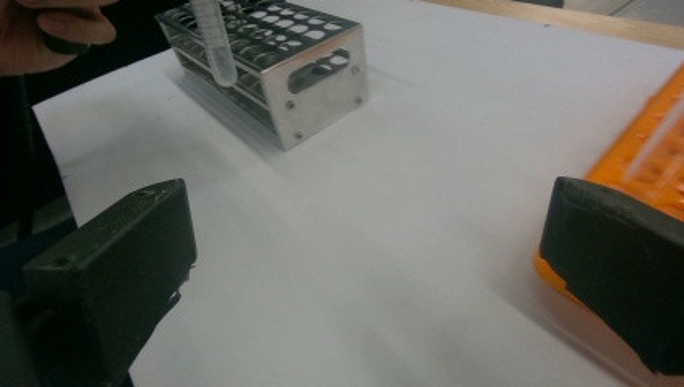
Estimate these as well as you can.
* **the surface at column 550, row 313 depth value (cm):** 18
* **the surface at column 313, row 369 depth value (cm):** 18
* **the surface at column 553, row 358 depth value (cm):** 16
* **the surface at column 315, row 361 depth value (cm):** 18
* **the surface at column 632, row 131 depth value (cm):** 19
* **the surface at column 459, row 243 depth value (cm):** 22
